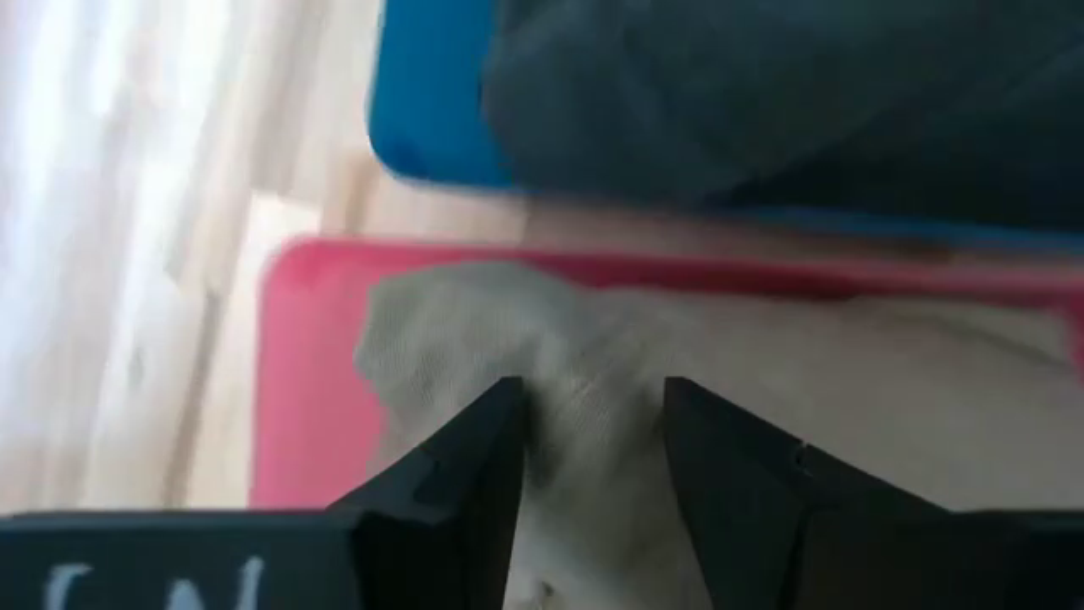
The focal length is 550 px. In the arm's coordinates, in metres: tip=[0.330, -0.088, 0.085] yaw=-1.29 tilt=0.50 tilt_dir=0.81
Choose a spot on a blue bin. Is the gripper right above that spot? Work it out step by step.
Blue bin: at (425, 102)
Spot straight below the gripper: (602, 402)
Gap right in the picture ~ -0.061 m
Gap up in the picture ~ 0.089 m
Picture right, in the arm's axes = (cos(yaw), sin(yaw)) = (cos(-1.29), sin(-1.29)) = (0.277, -0.961)
Picture up, in the arm's axes = (-sin(yaw), cos(yaw)) = (0.961, 0.277)
Move = gap right * picture right + gap up * picture up = -0.061 * (0.277, -0.961) + 0.089 * (0.961, 0.277) = (0.069, 0.083) m
Target = tip + move = (0.330, -0.088) + (0.069, 0.083) = (0.399, -0.005) m
Length of the move = sqrt(0.069**2 + 0.083**2) = 0.108 m
Lined up (within 0.02 m)? 0.108 >= 0.02, so no
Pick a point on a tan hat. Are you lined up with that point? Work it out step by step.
Tan hat: at (593, 341)
Spot straight below the gripper: (602, 402)
Gap right in the picture ~ -0.003 m
Gap up in the picture ~ 0.013 m
Picture right, in the arm's axes = (cos(yaw), sin(yaw)) = (cos(-1.29), sin(-1.29)) = (0.277, -0.961)
Picture up, in the arm's axes = (-sin(yaw), cos(yaw)) = (0.961, 0.277)
Move = gap right * picture right + gap up * picture up = -0.003 * (0.277, -0.961) + 0.013 * (0.961, 0.277) = (0.012, 0.006) m
Target = tip + move = (0.330, -0.088) + (0.012, 0.006) = (0.342, -0.082) m
Length of the move = sqrt(0.012**2 + 0.006**2) = 0.013 m
Lined up (within 0.02 m)? 0.013 < 0.02, so yes
